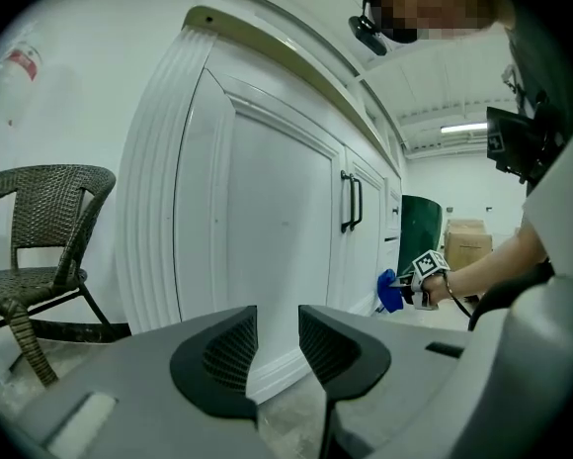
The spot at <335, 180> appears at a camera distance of 275 mm.
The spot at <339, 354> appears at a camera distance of 64 mm.
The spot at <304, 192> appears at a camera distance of 224 mm.
